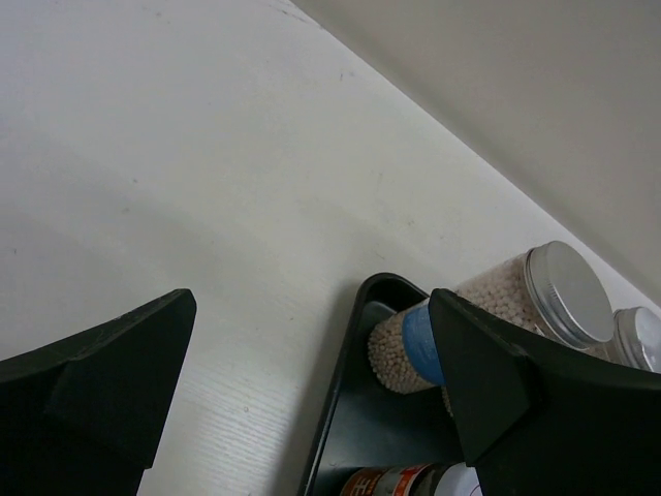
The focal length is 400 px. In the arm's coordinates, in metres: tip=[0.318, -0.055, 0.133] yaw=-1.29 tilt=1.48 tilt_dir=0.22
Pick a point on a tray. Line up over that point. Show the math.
Tray: at (373, 426)
Where the gripper would land: (201, 378)
Offset right in the picture: about 0.126 m
Offset up in the picture: about -0.015 m
Picture right, in the arm's axes = (cos(yaw), sin(yaw)) = (cos(-1.29), sin(-1.29)) = (0.277, -0.961)
Picture up, in the arm's axes = (-sin(yaw), cos(yaw)) = (0.961, 0.277)
Move = offset right * picture right + offset up * picture up = 0.126 * (0.277, -0.961) + (-0.015) * (0.961, 0.277) = (0.020, -0.125) m
New position = tip + move = (0.318, -0.055) + (0.020, -0.125) = (0.338, -0.180) m
Length of the move = sqrt(0.020^2 + (-0.125)^2) = 0.127 m
Lined up before moving (within 0.02 m)? 0.127 >= 0.02, so no
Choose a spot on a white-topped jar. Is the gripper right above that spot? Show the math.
White-topped jar: at (634, 346)
Where the gripper would land: (201, 378)
Offset right in the picture: about 0.193 m
Offset up in the picture: about 0.010 m
Picture right, in the arm's axes = (cos(yaw), sin(yaw)) = (cos(-1.29), sin(-1.29)) = (0.277, -0.961)
Picture up, in the arm's axes = (-sin(yaw), cos(yaw)) = (0.961, 0.277)
Move = offset right * picture right + offset up * picture up = 0.193 * (0.277, -0.961) + 0.010 * (0.961, 0.277) = (0.063, -0.183) m
New position = tip + move = (0.318, -0.055) + (0.063, -0.183) = (0.381, -0.238) m
Length of the move = sqrt(0.063^2 + (-0.183)^2) = 0.194 m
Lined up (within 0.02 m)? 0.194 >= 0.02, so no
